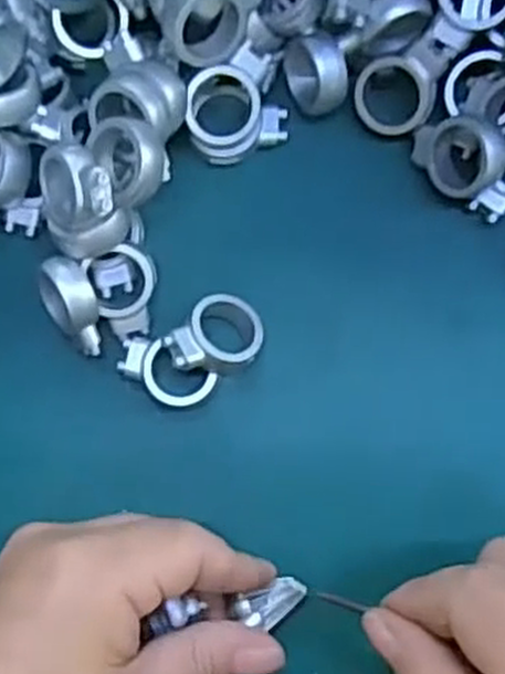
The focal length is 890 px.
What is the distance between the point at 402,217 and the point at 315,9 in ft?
0.240

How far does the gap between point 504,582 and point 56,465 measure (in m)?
0.159

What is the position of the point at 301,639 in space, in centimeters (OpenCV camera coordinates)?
(1.6, 10.1, 28.8)

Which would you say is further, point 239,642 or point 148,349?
point 148,349

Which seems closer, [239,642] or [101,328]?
[239,642]

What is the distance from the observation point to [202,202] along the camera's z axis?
0.313m

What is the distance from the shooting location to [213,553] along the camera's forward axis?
0.857 ft

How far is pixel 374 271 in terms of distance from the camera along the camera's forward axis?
0.310 metres

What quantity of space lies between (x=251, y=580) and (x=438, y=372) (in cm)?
9.4

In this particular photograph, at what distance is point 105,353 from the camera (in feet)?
0.993

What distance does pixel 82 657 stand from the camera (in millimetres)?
223

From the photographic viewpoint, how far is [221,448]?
0.300 m

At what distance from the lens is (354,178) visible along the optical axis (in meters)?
0.314

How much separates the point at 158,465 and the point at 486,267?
130 mm

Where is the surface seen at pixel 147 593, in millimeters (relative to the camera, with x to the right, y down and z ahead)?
(-29, 71, 238)

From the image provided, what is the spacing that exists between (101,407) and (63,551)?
79mm

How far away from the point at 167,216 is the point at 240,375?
61 mm

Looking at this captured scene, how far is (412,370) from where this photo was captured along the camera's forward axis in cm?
30.2

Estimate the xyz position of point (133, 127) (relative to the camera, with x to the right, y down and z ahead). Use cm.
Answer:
(-3.6, -6.3, 27.2)

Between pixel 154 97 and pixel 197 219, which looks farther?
pixel 197 219

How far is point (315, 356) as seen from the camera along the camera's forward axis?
30.6 centimetres
